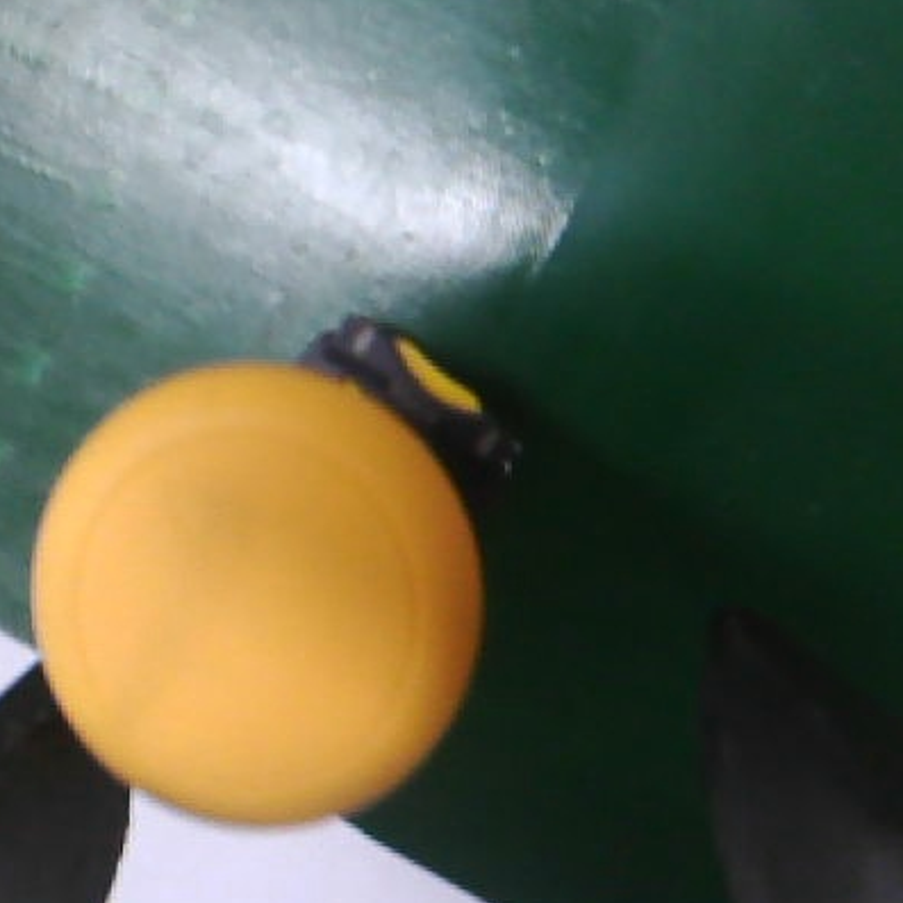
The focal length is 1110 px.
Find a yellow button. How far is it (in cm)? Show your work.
Position in the image: (260, 608)
Opposite edges: (257, 365), (257, 822)
Size in the image = 822 − 365 = 457 px
Actual size ≈ 3.3 cm
Depth = focal length × actual size / size in the image = 1110 × 3.3 / 457 = 8.0 cm
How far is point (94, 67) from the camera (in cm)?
16.6
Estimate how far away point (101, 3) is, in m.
0.165
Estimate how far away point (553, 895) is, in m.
0.166
